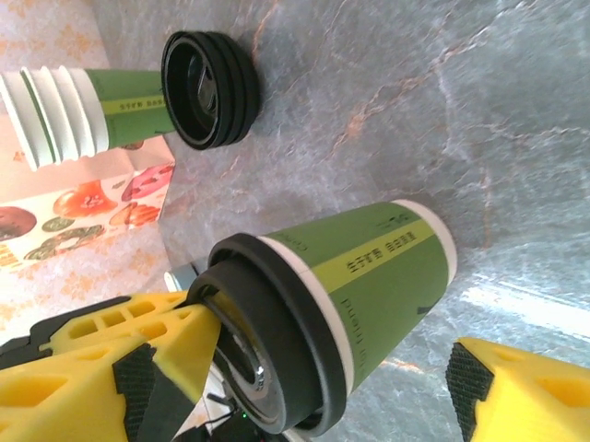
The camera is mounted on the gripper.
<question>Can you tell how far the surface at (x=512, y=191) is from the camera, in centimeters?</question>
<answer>The depth is 16.0 centimeters.</answer>
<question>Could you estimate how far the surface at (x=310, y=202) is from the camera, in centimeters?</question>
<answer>Somewhere near 28.2 centimeters.</answer>
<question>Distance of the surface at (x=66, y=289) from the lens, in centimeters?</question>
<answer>Close to 66.9 centimeters.</answer>
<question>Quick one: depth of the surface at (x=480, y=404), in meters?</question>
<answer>0.078 meters, roughly.</answer>
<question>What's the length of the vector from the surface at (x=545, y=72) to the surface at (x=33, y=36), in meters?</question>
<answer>It's about 0.758 meters.</answer>
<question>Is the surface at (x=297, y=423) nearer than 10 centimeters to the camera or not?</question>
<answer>Nope.</answer>
